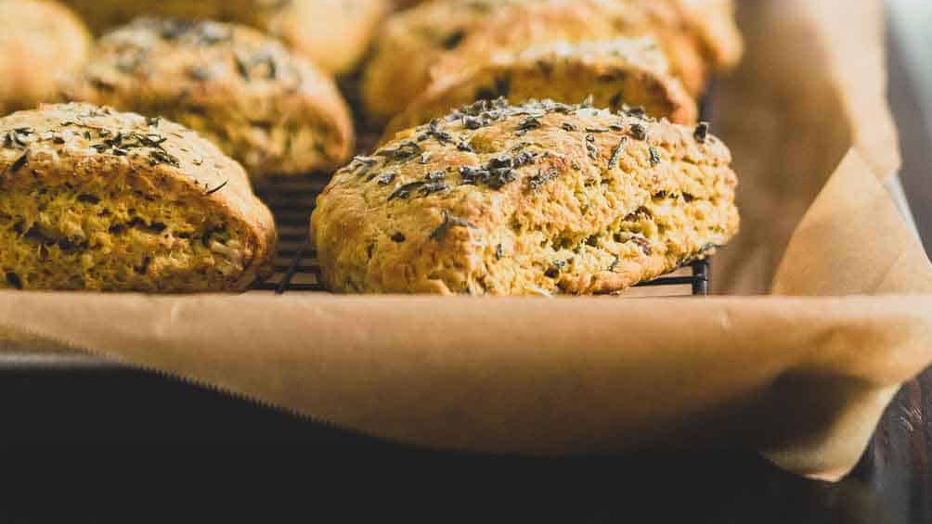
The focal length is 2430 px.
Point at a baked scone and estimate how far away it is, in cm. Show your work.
Location: (524, 204)
Edge pixels: (311, 224), (732, 183)
Size in pixels = sqrt((732 - 311)^2 + (224 - 183)^2) = 423 px
Physical size ≈ 8.5 cm
Distance from the camera = focal length * physical size / size in pixels = 2430 * 8.5 / 423 = 48.8 cm
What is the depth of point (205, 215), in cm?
48.8
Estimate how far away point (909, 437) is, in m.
0.45
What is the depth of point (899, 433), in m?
0.45
